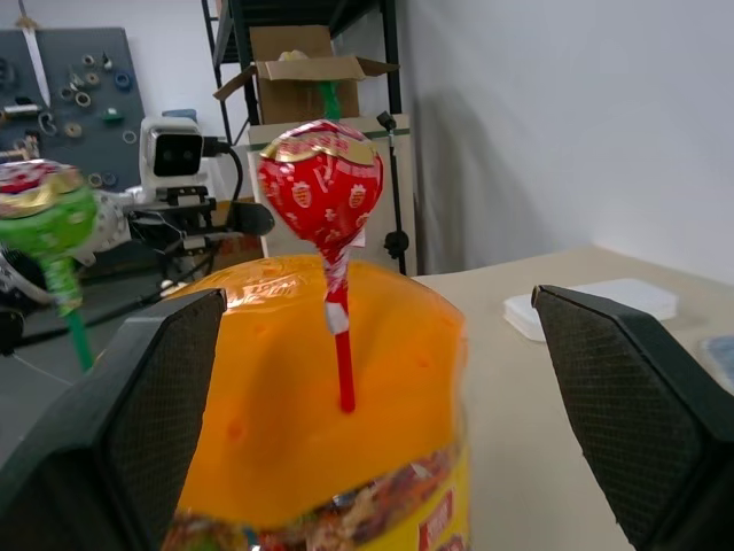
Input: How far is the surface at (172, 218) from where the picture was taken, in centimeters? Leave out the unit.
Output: 37.7
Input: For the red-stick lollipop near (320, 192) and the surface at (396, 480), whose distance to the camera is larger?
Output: surface at (396, 480)
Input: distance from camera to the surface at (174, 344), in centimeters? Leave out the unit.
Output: 7.6
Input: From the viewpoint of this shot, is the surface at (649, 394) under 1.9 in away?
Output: nope
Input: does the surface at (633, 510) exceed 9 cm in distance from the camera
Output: nope
